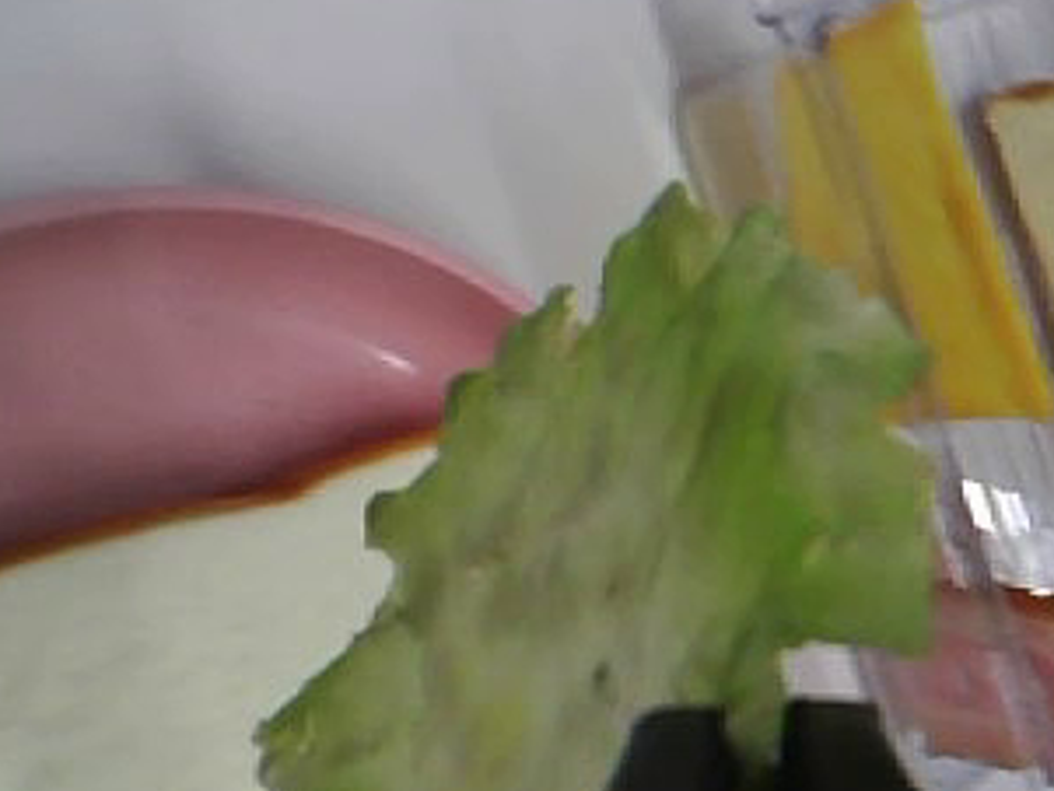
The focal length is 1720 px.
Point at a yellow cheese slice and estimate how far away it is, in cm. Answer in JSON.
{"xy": [943, 257], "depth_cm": 31.4}
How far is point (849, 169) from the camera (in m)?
0.329
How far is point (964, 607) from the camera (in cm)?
35.0
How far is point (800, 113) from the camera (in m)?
0.339
